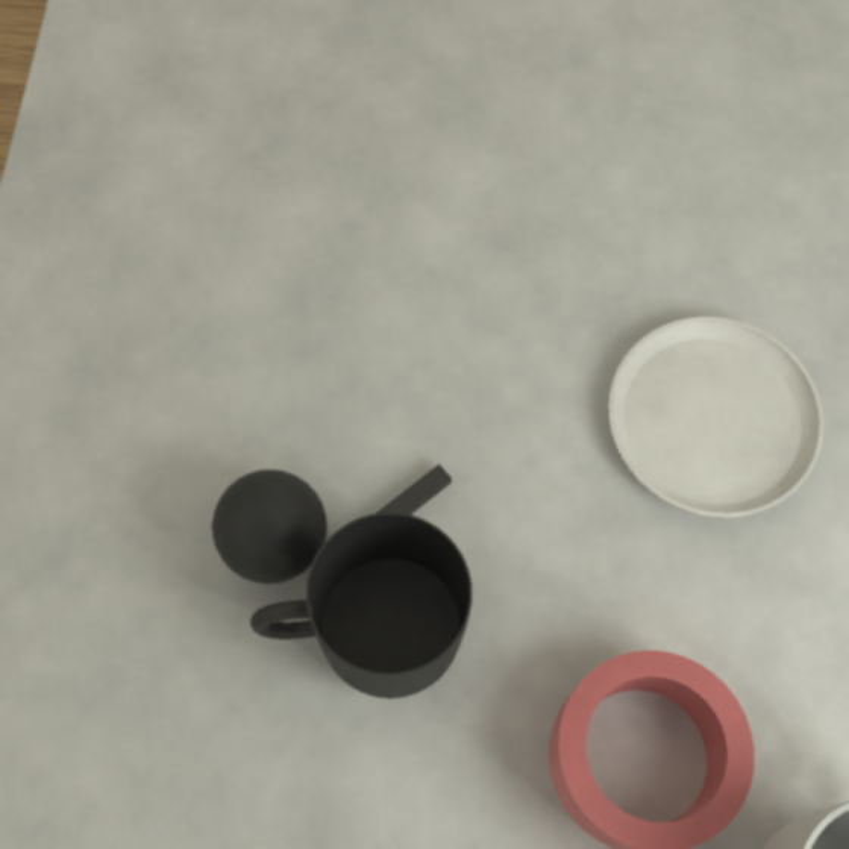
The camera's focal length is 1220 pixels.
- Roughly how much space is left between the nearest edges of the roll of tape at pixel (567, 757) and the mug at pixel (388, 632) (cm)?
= 6.6
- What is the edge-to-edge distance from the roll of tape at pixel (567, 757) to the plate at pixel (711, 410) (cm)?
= 9.5
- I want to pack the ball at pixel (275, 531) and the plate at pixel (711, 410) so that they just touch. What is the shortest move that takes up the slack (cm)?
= 18.4
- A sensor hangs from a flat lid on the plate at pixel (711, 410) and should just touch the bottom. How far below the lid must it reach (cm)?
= 1.0
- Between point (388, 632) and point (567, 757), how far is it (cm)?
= 13.1
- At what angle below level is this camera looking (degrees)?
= 69
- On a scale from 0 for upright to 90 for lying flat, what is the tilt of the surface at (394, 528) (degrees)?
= 0
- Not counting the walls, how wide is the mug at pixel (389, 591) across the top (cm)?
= 8.5
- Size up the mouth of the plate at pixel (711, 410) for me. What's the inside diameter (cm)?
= 12.9
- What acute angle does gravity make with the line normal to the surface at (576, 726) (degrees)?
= 0
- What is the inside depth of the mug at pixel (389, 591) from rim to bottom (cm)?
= 8.8
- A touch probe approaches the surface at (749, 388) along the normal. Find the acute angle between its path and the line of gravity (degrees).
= 0
